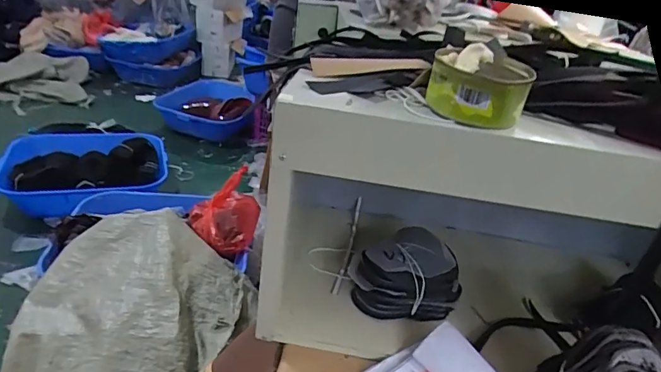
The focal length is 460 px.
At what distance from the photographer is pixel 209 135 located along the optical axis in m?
2.28

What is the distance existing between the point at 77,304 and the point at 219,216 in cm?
63.2

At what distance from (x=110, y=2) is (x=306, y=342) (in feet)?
5.03

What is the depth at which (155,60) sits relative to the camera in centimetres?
201.7

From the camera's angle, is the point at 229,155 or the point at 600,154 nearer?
the point at 600,154

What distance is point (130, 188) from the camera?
154.4 cm

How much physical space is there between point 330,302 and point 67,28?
167.8cm

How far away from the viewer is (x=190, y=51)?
2051 millimetres

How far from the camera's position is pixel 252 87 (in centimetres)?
203.9

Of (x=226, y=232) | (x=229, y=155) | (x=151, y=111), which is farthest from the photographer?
(x=229, y=155)

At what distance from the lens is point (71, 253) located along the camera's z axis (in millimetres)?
851

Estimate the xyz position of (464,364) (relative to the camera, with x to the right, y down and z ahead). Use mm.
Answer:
(133, 177, 453)

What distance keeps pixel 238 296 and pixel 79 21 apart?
133.4 cm

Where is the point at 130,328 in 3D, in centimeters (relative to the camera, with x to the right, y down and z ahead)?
(-33.9, 24.2, 77.7)

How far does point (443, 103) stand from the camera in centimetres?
37.0

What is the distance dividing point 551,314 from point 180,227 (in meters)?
0.68

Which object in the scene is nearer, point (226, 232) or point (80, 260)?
point (80, 260)

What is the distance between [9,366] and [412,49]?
31.57 inches

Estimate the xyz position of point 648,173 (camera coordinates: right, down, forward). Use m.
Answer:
(0.248, -0.010, 0.357)

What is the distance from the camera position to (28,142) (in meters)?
1.71

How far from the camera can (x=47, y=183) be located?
5.122ft

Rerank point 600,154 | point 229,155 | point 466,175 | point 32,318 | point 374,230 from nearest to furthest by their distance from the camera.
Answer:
point 600,154 → point 466,175 → point 374,230 → point 32,318 → point 229,155

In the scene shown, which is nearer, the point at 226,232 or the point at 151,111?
the point at 226,232
